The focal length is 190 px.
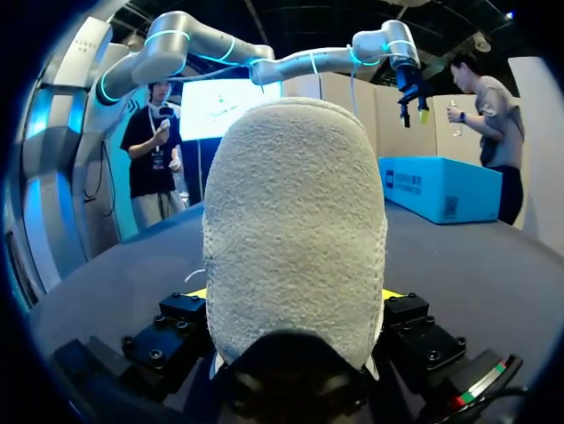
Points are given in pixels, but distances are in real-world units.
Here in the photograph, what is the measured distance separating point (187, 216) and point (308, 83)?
1.818m

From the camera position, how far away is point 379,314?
0.053 metres

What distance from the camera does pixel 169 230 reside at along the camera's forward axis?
0.334 m

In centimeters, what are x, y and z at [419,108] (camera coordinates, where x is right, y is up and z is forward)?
(34.3, 26.9, 32.5)

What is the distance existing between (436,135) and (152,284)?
8.583ft

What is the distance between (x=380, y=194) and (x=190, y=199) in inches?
91.64

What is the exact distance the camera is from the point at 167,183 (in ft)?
3.591

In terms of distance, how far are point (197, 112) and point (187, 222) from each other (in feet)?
5.278

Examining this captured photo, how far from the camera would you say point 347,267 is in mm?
53

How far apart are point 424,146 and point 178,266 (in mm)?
2398

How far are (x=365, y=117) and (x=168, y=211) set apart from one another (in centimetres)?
200.7

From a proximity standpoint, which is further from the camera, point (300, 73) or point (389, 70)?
point (389, 70)

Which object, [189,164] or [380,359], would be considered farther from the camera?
[189,164]

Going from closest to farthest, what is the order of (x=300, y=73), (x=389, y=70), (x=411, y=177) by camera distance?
(x=411, y=177) → (x=300, y=73) → (x=389, y=70)

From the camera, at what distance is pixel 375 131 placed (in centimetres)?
170.3

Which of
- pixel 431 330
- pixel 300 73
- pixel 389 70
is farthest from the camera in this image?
pixel 389 70

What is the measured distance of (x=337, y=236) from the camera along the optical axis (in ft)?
0.179

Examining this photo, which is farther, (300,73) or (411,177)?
(300,73)

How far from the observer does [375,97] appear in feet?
5.273

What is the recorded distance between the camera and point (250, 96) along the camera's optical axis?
1.610 metres

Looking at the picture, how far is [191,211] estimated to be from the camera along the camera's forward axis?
1.623 feet

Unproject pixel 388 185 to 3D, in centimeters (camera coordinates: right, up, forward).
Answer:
(34.3, 8.9, 53.1)

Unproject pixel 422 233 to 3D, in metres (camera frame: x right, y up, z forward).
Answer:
(0.246, -0.036, 0.260)
